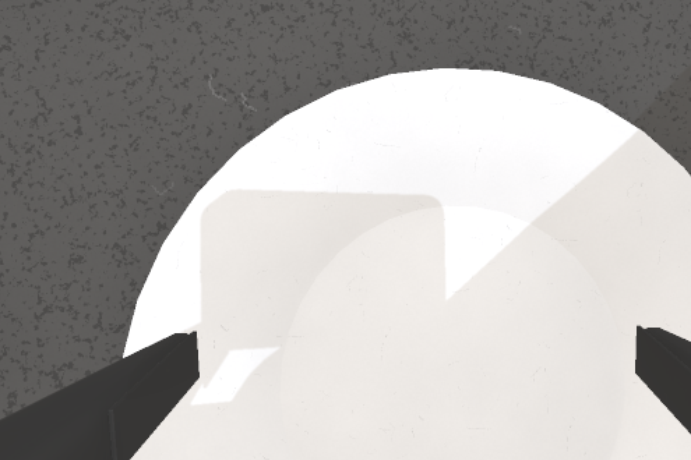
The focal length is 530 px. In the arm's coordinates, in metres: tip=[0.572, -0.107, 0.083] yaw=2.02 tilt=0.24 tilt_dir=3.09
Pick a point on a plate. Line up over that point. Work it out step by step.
Plate: at (441, 314)
Where the gripper would land: (396, 316)
Offset right in the picture ≈ 0.015 m
Offset up in the picture ≈ 0.001 m
Picture right, in the arm's axes = (cos(yaw), sin(yaw)) = (cos(2.02), sin(2.02)) = (-0.434, 0.901)
Picture up, in the arm's axes = (-sin(yaw), cos(yaw)) = (-0.901, -0.434)
Move = offset right × picture right + offset up × picture up = 0.015 × (-0.434, 0.901) + 0.001 × (-0.901, -0.434) = (-0.007, 0.013) m
Goal = tip + move = (0.572, -0.107) + (-0.007, 0.013) = (0.565, -0.094) m
Length of the move = √((-0.007)² + 0.013²) = 0.015 m
Lined up already (within 0.02 m)? 0.015 < 0.02, so yes
